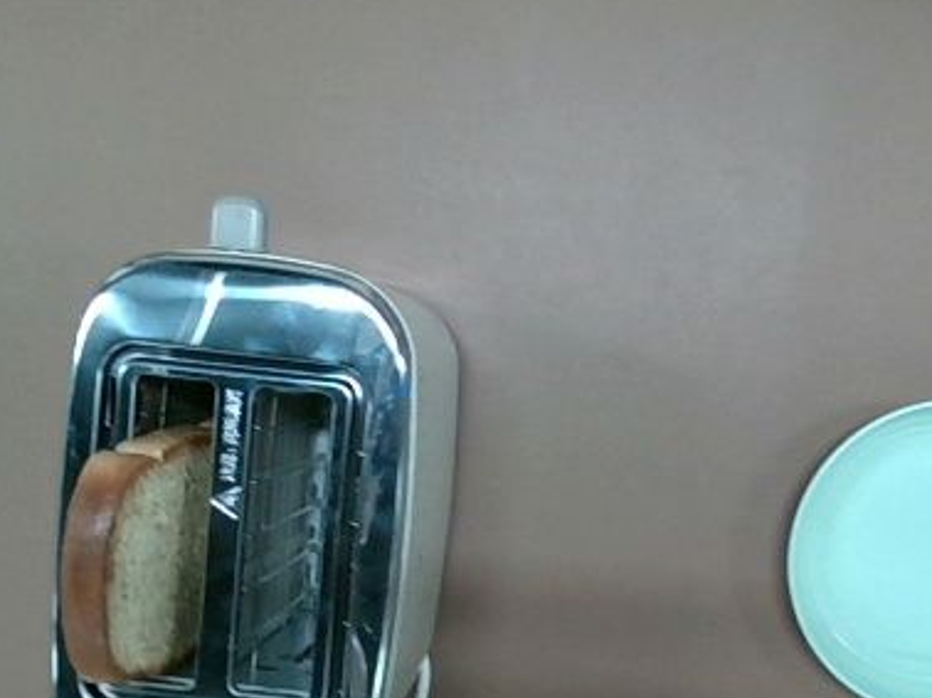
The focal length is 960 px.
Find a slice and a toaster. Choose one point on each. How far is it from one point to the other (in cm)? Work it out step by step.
Slice: at (134, 541), depth ≈ 39.5 cm
Toaster: at (316, 373), depth ≈ 41.6 cm
Gap in the image plane ≈ 10.0 cm
Depth gap = 41.6 - 39.5 = 2.1 cm
Straight-line distance = √(gap in the image plane² + depth gap²) = √(10.0² + 2.1²) = 10.2 cm
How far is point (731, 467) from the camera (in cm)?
60.0
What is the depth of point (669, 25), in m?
0.576
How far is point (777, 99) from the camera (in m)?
0.580
